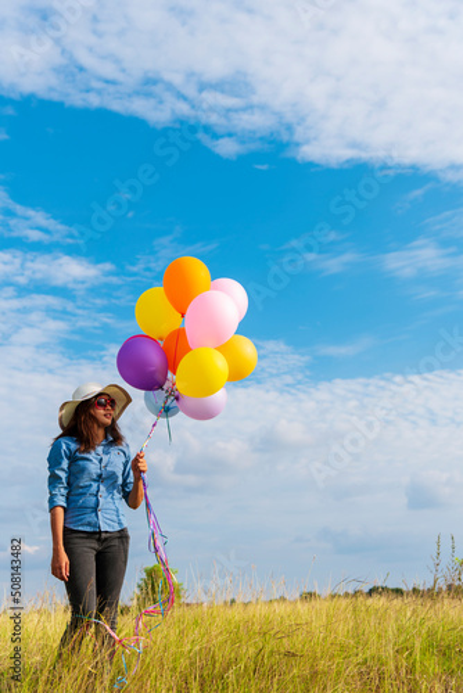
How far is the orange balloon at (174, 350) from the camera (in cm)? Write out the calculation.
Edges: (183, 327), (173, 374)
Actual size ≈ 39.3 cm
Size in pixels = √((183 - 173)² + (374 - 327)²) = 48 px
Focal length ≈ 620 px
Depth = focal length × actual size / size in pixels = 620 × 39.3 / 48 = 507.6 cm
